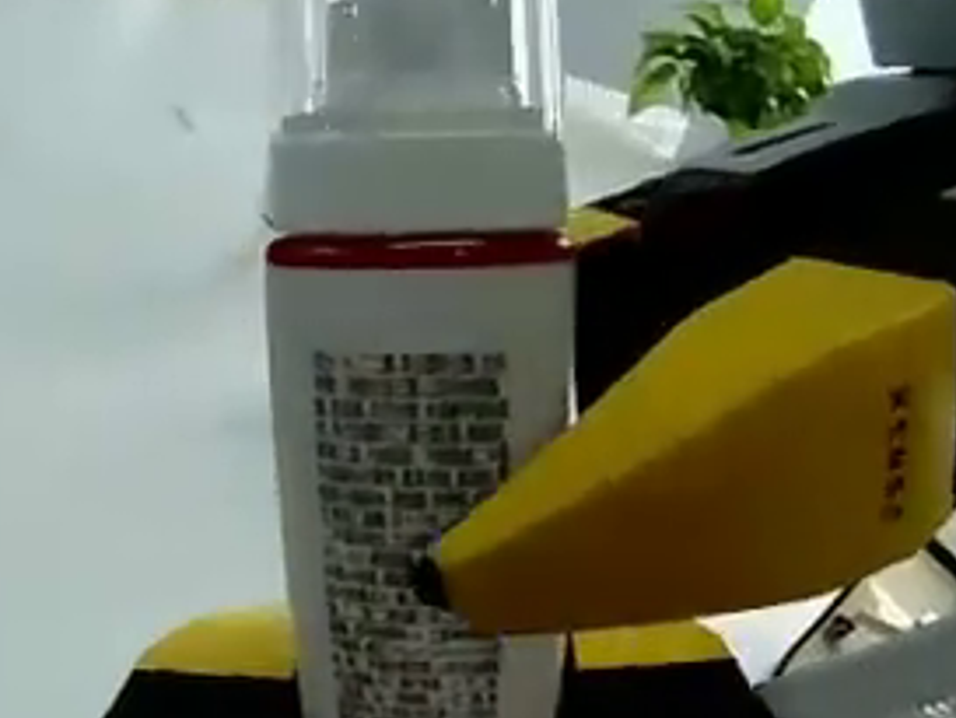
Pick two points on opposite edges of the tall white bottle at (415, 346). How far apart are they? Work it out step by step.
Actual size ≈ 2.6 cm
Endpoints: (271, 346), (569, 346)
Size in the image = 569 - 271 = 298 px
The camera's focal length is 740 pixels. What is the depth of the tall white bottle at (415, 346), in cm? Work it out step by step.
Depth = focal length · actual size / size in the image = 740 · 2.6 / 298 = 6.5 cm
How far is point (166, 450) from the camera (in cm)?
29.7
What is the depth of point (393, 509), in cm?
6.4
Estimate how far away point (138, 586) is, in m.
0.235
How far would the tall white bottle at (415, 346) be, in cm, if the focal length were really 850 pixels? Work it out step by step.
Depth = focal length · actual size / size in the image = 850 · 2.6 / 298 = 7.4 cm
